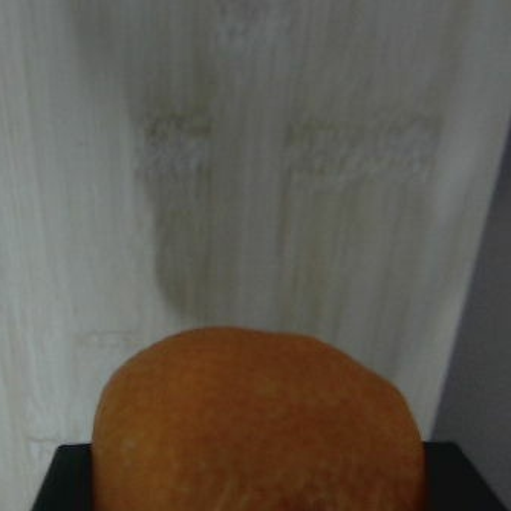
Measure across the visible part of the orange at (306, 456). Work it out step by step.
Real size ≈ 6.2 cm
Edge pixels: (94, 456), (423, 456)
Size in pixels = 423 - 94 = 329 px
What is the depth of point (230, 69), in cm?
16.5
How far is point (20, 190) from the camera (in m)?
0.184
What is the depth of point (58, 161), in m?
0.179
